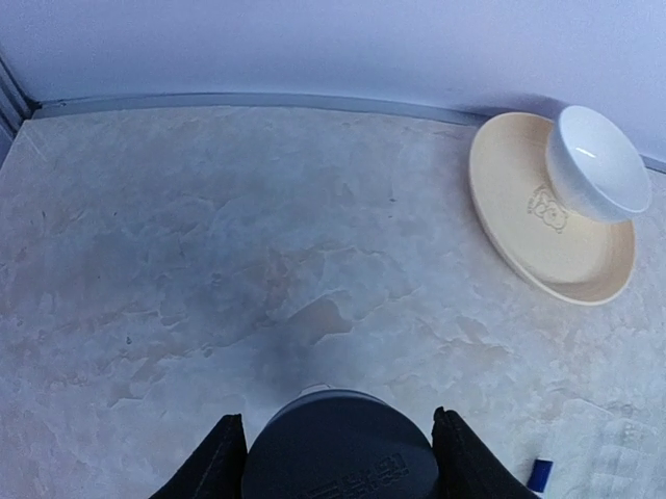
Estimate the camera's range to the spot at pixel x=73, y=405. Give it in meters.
Somewhere near 0.198 m.
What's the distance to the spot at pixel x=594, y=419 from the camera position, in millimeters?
Close to 235 mm.
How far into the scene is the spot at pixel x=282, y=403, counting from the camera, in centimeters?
The depth is 22.1 cm.
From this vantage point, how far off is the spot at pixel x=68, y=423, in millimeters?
Roughly 191 mm from the viewpoint.
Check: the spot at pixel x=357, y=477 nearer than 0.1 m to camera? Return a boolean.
true
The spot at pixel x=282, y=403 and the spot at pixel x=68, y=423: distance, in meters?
It comes to 0.159 m.
